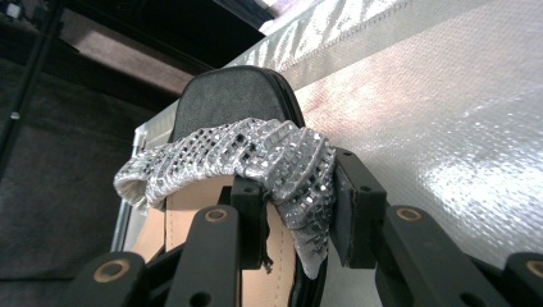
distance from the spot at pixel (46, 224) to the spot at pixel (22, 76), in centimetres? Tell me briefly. Around 55.2 cm.
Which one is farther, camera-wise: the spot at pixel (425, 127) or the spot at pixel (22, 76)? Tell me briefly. the spot at pixel (22, 76)
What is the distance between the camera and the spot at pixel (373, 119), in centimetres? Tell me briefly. Looks like 11.4 cm.
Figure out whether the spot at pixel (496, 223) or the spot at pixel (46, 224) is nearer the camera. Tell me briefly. The spot at pixel (496, 223), it seems.
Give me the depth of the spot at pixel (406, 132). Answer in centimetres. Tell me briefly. It's 10.2 cm away.
